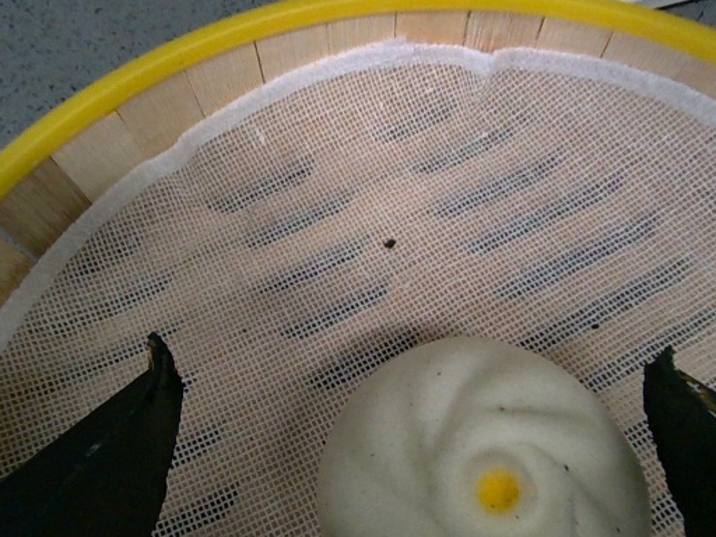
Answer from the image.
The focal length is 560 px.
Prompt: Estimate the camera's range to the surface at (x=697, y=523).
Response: 84 millimeters

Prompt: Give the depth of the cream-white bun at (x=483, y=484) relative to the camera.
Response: 80 millimeters

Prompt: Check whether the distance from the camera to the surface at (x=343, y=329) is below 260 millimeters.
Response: Yes

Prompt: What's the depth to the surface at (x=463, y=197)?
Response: 144 millimeters

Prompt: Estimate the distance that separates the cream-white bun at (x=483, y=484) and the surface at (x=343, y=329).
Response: 58 millimeters

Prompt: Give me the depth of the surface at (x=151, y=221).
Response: 138 millimeters

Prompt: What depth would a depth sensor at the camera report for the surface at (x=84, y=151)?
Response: 120 millimeters

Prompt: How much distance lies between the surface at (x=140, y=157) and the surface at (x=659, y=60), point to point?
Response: 124 millimeters

